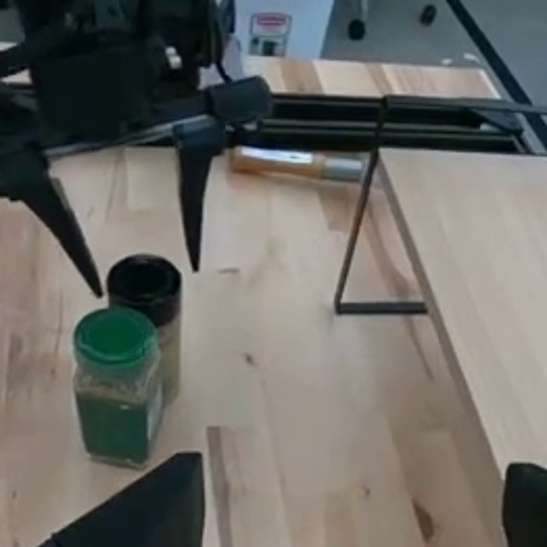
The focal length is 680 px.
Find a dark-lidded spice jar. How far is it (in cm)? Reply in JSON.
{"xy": [117, 378], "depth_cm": 36.8}
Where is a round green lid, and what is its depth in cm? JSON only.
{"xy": [113, 333], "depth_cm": 37.3}
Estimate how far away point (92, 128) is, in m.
0.361
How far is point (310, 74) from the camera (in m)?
0.786
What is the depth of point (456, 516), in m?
0.456
